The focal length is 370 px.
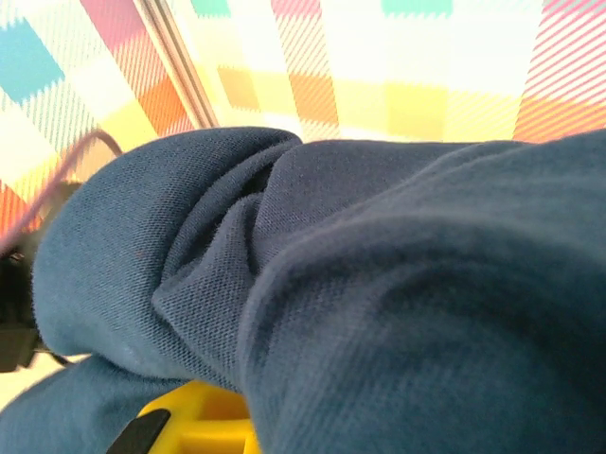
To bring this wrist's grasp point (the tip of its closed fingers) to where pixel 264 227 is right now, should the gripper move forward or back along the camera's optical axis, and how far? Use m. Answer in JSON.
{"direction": "back", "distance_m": 0.018}

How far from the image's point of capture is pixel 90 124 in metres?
0.64

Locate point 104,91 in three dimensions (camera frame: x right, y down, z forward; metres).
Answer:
(-0.338, -0.239, 0.643)

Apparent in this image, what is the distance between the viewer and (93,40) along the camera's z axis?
60.4 cm

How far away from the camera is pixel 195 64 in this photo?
2.408ft

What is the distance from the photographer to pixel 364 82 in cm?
54.2

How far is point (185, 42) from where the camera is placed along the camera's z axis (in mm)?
704

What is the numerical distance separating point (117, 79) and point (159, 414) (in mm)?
727

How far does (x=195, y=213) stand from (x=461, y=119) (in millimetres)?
505

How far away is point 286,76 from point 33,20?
37.6cm

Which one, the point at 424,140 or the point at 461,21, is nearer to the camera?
the point at 461,21

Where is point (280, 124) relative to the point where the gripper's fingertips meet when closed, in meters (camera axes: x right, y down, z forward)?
(-0.036, -0.235, 0.620)

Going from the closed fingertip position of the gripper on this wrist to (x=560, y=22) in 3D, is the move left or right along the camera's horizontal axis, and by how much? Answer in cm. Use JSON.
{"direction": "right", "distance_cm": 25.8}

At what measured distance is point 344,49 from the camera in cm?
52.3

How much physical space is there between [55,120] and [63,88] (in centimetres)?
5.3

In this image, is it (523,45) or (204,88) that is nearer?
(523,45)

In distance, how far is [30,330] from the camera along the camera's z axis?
23.0cm

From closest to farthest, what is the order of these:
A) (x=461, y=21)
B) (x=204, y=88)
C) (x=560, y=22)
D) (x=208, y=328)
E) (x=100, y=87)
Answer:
(x=208, y=328) → (x=560, y=22) → (x=461, y=21) → (x=100, y=87) → (x=204, y=88)

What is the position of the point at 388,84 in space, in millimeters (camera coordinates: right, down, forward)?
(127, -203, 522)

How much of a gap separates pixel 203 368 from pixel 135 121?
2.430 feet

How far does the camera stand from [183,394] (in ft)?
0.22

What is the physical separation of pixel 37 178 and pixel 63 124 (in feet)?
0.32

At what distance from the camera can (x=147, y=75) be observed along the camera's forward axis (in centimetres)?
69.8

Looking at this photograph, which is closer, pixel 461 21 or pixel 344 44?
pixel 461 21

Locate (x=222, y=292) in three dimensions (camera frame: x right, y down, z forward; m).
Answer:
(-0.013, 0.011, 0.065)

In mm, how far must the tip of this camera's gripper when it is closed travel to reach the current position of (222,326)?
37

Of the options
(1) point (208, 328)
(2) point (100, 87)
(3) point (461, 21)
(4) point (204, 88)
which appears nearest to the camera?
(1) point (208, 328)
